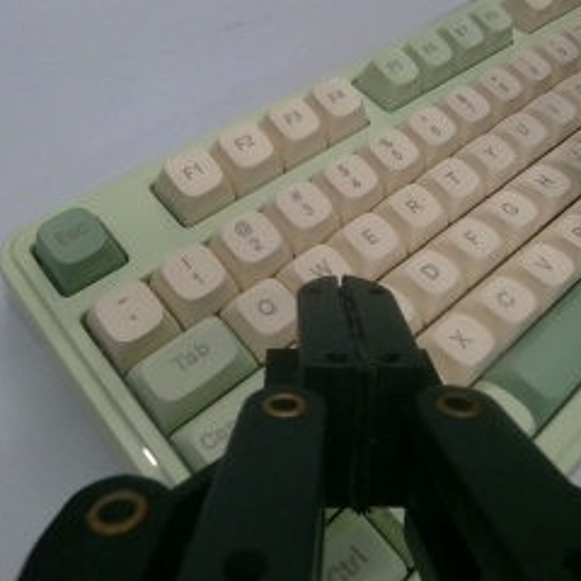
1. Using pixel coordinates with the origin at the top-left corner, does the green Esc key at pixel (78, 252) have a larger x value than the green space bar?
no
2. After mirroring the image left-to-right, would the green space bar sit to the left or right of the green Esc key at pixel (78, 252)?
left
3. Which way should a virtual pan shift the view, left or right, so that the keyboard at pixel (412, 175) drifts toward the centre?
right
